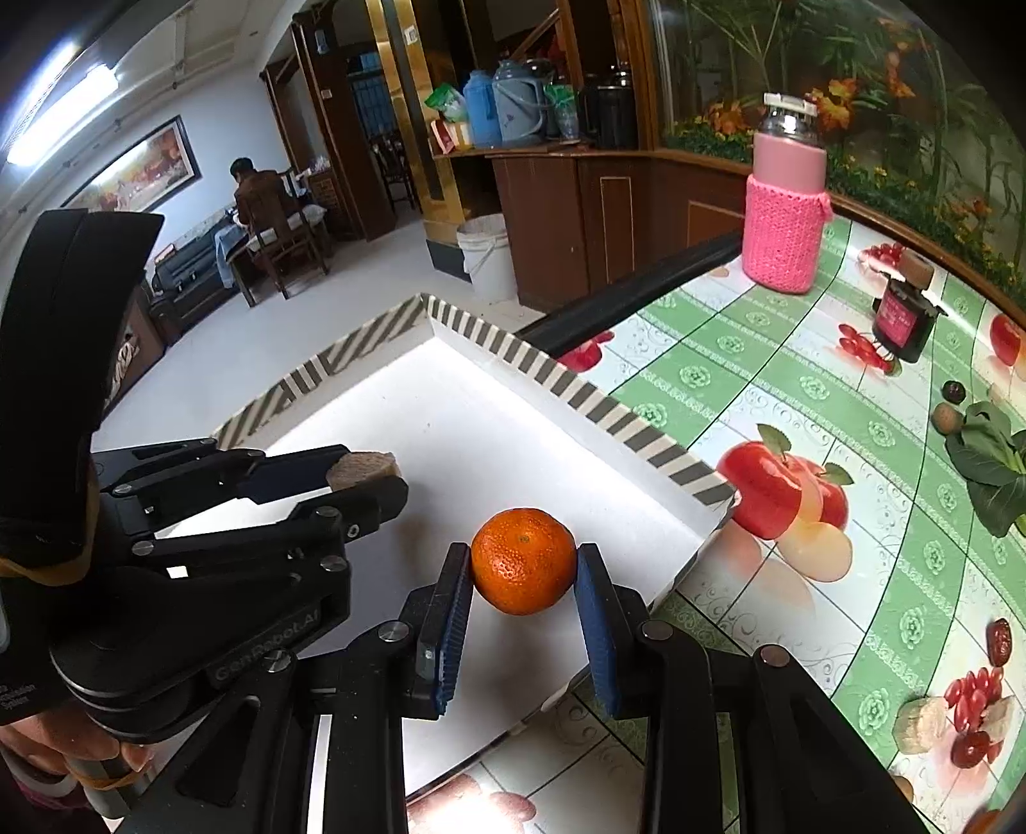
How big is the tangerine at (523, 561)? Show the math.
Actual size ≈ 3.1 cm
Opposite edges: (523, 508), (523, 614)
Size in pixels = 614 - 508 = 106 px
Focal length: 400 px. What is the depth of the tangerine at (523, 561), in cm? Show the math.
Depth = focal length × actual size / size in pixels = 400 × 3.1 / 106 = 11.7 cm
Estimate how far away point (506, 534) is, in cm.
11.0
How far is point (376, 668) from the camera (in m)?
0.066
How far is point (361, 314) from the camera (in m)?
1.987
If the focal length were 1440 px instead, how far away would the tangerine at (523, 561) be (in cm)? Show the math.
Depth = focal length × actual size / size in pixels = 1440 × 3.1 / 106 = 42.1 cm
